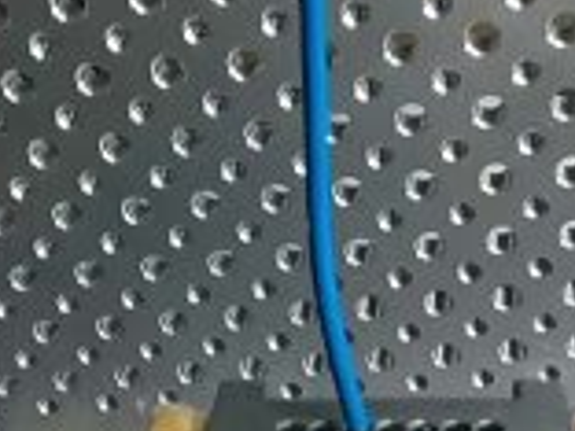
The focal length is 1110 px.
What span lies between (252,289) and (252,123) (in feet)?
0.18

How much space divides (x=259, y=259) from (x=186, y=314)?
32 millimetres

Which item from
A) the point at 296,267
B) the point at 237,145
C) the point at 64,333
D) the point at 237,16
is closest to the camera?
the point at 237,16

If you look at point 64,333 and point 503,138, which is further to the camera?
point 64,333

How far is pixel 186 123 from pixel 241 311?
0.07 meters

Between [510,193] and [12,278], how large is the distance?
14.7 cm

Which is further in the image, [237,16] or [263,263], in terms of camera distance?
[263,263]

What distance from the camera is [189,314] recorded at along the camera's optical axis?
33.2cm

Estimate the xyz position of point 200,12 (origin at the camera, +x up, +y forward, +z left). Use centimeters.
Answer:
(5.0, 27.9, 2.1)

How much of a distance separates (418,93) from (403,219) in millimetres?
38

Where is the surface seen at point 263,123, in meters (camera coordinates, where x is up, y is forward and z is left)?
(0.024, 0.295, 0.006)

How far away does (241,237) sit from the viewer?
1.035 ft

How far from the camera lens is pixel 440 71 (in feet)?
0.93

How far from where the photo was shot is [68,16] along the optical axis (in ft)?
0.94

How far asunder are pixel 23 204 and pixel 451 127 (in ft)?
0.40

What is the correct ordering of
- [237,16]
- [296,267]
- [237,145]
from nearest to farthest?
[237,16] < [237,145] < [296,267]

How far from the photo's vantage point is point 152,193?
31.0 centimetres

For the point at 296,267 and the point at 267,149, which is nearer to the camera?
the point at 267,149

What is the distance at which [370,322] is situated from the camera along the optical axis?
1.068ft

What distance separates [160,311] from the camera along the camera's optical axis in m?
0.33

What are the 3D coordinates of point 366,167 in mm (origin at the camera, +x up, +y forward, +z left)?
(13, 297, -21)

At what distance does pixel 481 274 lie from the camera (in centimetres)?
31.3

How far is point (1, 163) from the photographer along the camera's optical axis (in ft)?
1.02
